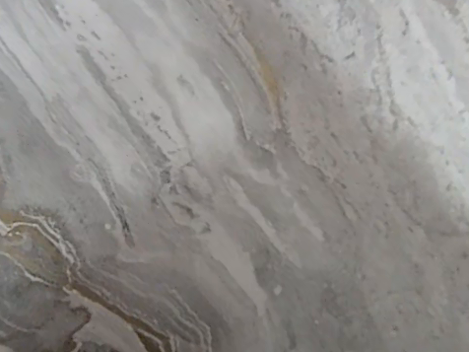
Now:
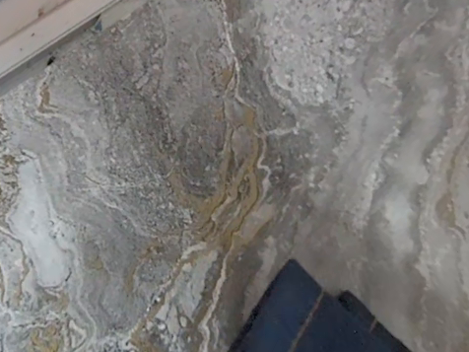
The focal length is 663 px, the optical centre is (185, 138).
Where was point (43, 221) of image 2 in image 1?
out of view
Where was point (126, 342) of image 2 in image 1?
out of view
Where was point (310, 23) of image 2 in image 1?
out of view
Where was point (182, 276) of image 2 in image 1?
out of view
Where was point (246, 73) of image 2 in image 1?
out of view
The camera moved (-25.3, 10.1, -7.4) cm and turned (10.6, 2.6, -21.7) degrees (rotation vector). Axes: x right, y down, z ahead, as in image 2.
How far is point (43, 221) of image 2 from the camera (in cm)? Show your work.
Same point in image 1: out of view, so can't triangulate
Depth by eye ≈ 21.8 cm
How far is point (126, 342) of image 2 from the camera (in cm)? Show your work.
Same point in image 1: out of view, so can't triangulate
Depth by eye ≈ 21.7 cm
